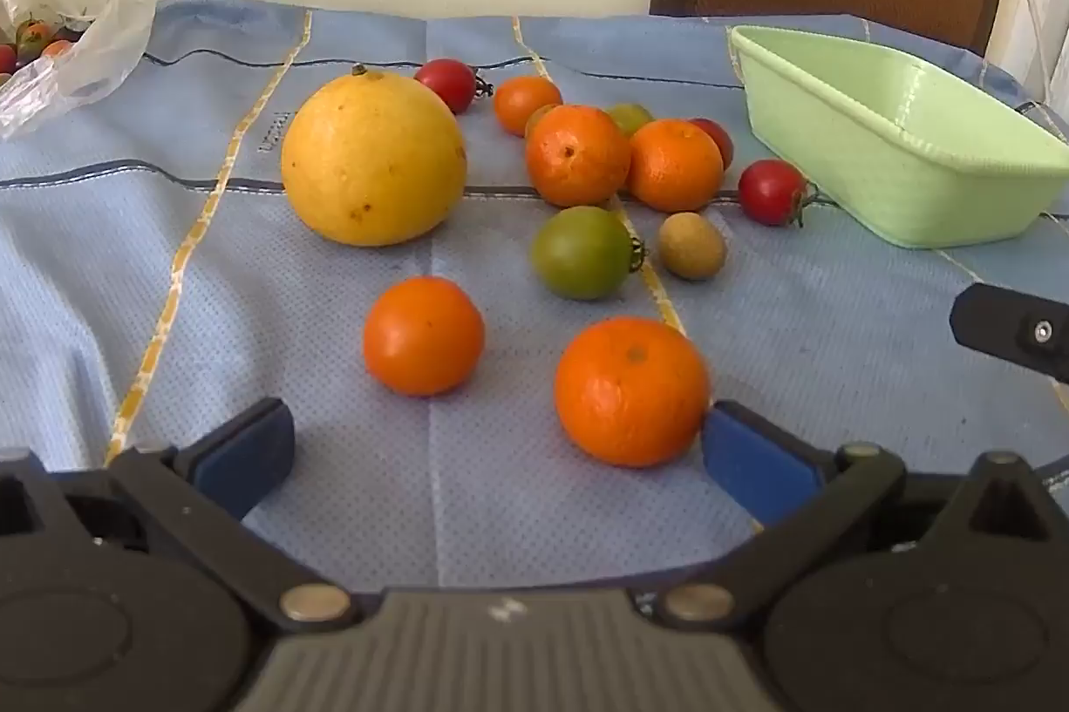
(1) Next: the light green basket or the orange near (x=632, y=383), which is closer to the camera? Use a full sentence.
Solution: Between the light green basket and the orange near (x=632, y=383), the one that comes first in depth is the orange.
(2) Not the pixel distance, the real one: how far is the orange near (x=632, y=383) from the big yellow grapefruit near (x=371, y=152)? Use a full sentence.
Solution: The distance from the orange near (x=632, y=383) to the big yellow grapefruit near (x=371, y=152) is 4.2 inches.
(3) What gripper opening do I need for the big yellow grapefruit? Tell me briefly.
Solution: For the big yellow grapefruit, the width is 2.5 inches.
